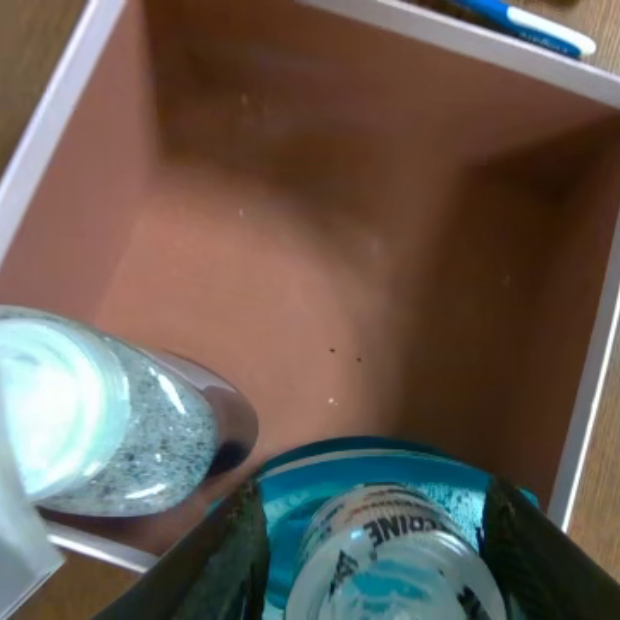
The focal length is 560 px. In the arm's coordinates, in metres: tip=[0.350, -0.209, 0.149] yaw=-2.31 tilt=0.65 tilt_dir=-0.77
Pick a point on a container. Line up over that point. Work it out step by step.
Container: pixel (317, 197)
Where the gripper would land: (372, 509)
Error right in the picture ≈ -0.025 m
Error up in the picture ≈ 0.121 m
Picture right, in the arm's axes = (cos(yaw), sin(yaw)) = (cos(-2.31), sin(-2.31)) = (-0.674, -0.739)
Picture up, in the arm's axes = (-sin(yaw), cos(yaw)) = (0.739, -0.674)
Move = error right × picture right + error up × picture up = -0.025 × (-0.674, -0.739) + 0.121 × (0.739, -0.674) = (0.106, -0.063) m
New position = tip + move = (0.350, -0.209) + (0.106, -0.063) = (0.456, -0.272) m
Length of the move = √(0.106² + (-0.063)²) = 0.123 m
Already lined up (within 0.02 m)? 0.123 ≥ 0.02, so no
